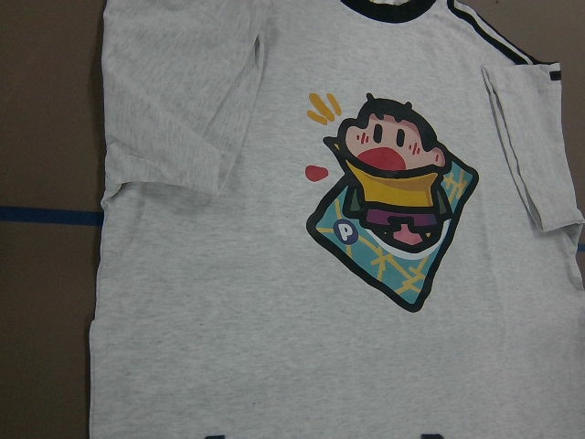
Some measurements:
Of the spot at pixel (575, 20) and the spot at pixel (261, 305), the one farther from the camera is the spot at pixel (575, 20).
From the viewpoint of this photo, the spot at pixel (423, 261) is 42 cm away.
Of the pair the spot at pixel (148, 47) and the spot at pixel (552, 52), the one farther out is the spot at pixel (552, 52).
Of the spot at pixel (559, 347) and the spot at pixel (532, 51), the lower depth value goes to the spot at pixel (559, 347).
